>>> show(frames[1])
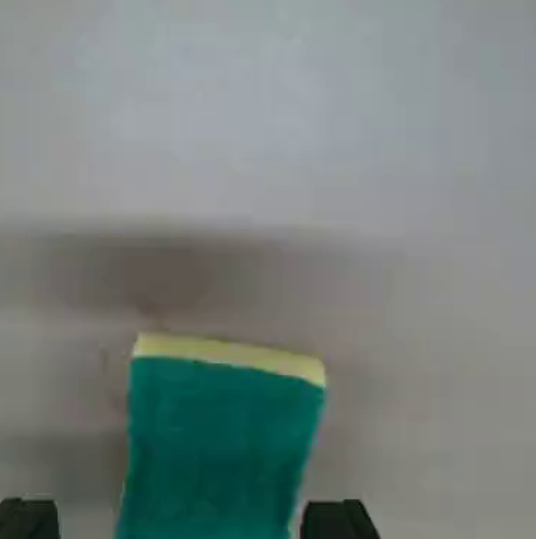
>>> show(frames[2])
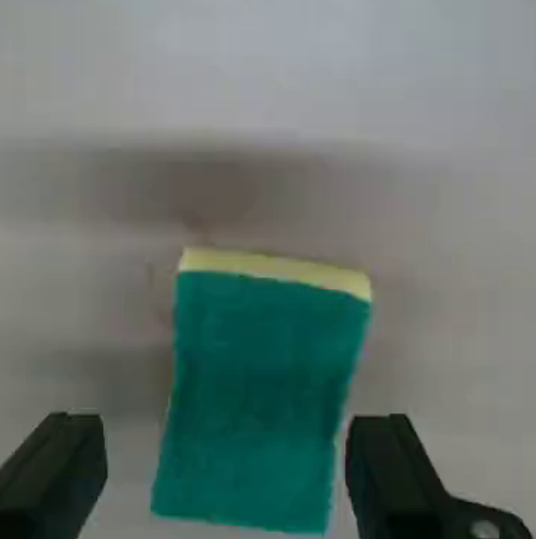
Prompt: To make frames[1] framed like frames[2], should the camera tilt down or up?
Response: Down.

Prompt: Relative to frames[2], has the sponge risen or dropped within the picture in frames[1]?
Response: Dropped.

